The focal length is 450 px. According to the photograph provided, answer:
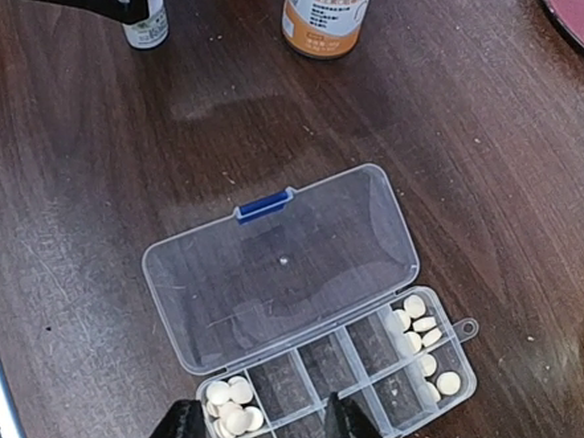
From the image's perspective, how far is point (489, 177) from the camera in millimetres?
268

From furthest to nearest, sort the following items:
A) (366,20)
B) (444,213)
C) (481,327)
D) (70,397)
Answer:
(366,20) > (444,213) > (481,327) > (70,397)

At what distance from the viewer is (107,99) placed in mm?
258

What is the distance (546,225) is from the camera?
0.261 metres

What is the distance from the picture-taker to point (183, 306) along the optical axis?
217 mm

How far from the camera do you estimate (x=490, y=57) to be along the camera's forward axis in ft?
1.007

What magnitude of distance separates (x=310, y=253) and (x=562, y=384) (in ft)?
0.574

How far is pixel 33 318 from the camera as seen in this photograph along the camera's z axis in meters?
0.208

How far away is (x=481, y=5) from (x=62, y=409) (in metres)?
0.413

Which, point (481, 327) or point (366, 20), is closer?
point (481, 327)

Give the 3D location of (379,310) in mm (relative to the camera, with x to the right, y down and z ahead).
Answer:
(45, 47, 227)

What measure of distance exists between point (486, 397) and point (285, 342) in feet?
0.387

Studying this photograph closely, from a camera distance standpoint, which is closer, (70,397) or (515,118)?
(70,397)

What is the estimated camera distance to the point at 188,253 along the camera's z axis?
0.227 m

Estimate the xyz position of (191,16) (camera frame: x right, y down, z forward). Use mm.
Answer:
(-70, -142, 288)

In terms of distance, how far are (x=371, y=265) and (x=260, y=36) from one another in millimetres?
169

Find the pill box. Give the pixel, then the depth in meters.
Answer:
(280, 262), 0.235 meters

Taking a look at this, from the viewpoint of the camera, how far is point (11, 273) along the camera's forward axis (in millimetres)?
214
